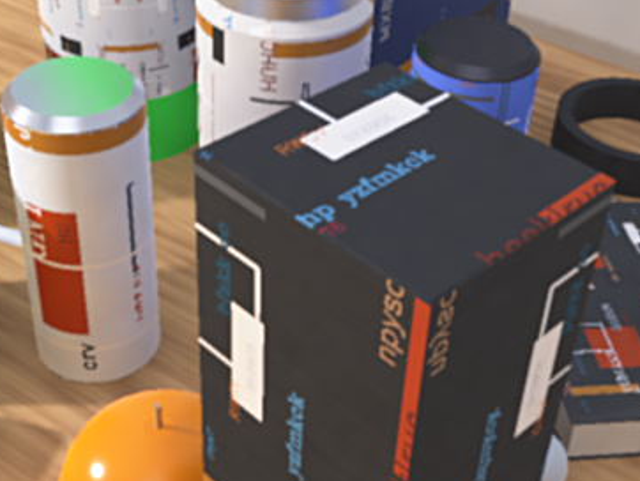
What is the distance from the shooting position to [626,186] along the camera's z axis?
0.607 meters

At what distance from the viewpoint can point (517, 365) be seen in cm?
26.6

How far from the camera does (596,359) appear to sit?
475mm

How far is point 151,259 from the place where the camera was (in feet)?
1.516

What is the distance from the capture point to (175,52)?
586 millimetres

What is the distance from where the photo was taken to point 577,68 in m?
0.724

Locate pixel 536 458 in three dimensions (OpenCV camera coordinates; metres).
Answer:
(0.060, 0.060, 0.309)

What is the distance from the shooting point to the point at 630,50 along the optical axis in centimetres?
94.6

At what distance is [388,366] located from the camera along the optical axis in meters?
0.238

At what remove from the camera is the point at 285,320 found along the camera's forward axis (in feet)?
0.854
